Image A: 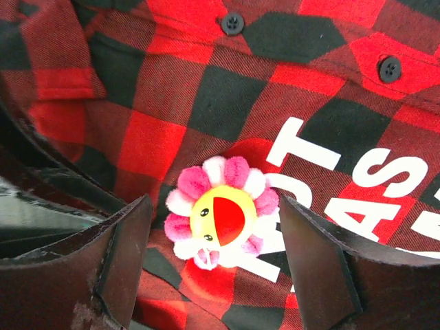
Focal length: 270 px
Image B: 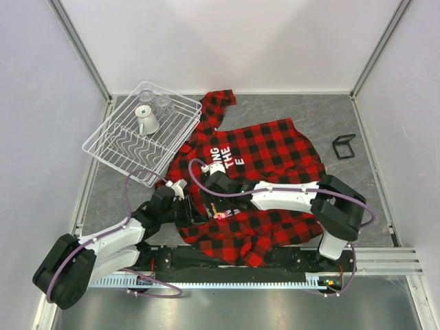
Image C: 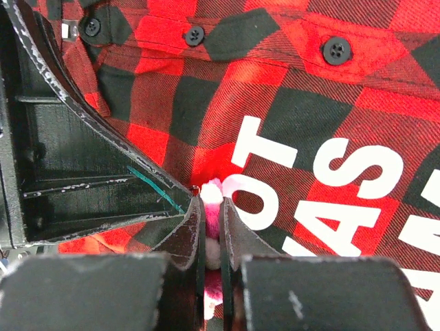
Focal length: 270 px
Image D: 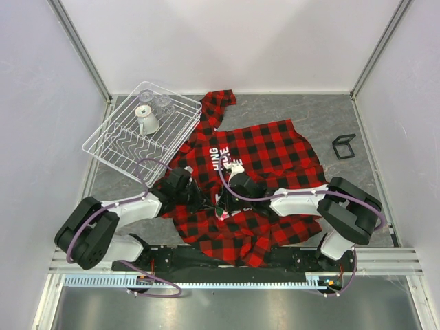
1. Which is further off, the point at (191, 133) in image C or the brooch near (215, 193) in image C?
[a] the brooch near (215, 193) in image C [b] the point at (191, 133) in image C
[b]
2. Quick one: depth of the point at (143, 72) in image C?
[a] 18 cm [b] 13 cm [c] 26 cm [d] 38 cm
[a]
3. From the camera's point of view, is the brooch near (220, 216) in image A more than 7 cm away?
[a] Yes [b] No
[a]
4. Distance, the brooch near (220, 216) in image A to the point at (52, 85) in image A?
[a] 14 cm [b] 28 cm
[a]
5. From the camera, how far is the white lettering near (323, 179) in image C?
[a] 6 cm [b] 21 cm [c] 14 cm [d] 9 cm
[c]
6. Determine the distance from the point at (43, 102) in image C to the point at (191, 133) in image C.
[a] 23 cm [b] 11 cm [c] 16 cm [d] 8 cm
[d]
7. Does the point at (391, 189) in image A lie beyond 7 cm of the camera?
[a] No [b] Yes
[b]
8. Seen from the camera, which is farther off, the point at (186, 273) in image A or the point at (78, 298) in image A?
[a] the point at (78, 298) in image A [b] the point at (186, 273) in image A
[b]
